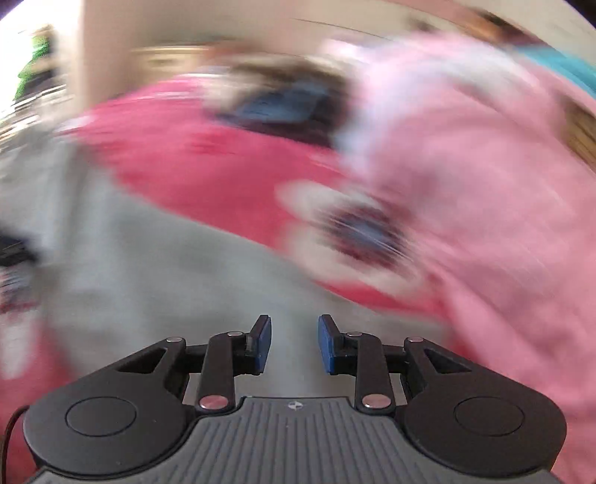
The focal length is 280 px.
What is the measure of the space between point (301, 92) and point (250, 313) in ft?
1.45

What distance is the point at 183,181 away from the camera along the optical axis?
0.37 m

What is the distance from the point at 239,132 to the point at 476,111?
1.366 ft

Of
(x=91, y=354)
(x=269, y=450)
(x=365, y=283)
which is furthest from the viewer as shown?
(x=365, y=283)

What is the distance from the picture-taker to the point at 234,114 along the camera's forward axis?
489mm

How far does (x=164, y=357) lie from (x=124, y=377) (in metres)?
0.01

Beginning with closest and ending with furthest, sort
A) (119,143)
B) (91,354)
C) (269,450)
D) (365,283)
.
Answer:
(269,450), (91,354), (365,283), (119,143)

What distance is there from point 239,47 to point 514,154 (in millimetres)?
1459

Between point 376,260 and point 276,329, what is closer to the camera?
point 276,329

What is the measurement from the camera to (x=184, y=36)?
48.74 inches

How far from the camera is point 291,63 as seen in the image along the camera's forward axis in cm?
45.0

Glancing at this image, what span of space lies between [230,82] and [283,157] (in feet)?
0.73

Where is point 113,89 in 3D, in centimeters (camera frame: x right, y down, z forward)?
(-107.5, -97.7, 114.0)

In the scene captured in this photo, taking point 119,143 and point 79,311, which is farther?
point 119,143

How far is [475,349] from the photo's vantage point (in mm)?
240

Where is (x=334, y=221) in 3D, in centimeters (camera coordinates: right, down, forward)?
(4.7, -4.6, 35.8)

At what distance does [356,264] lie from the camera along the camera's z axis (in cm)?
31.2

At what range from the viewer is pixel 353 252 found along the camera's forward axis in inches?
12.76

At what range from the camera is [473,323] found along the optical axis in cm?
24.4

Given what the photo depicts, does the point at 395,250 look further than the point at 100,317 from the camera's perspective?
Yes

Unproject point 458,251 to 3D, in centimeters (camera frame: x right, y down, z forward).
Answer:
(14.7, -0.5, 22.5)

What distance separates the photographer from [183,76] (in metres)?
0.75

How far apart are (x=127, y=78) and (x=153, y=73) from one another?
0.897ft
